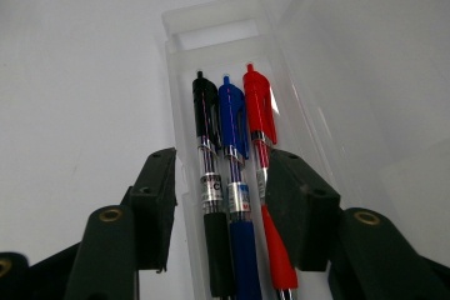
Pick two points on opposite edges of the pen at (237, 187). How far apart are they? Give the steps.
Real span ≈ 1.0 cm
Edges: (227, 188), (247, 187)
Span in the image = √((247 − 227)² + (188 − 187)²) = 20 px
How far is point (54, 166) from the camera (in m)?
0.18
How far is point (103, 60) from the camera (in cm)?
21.2
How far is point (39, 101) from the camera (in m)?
0.20
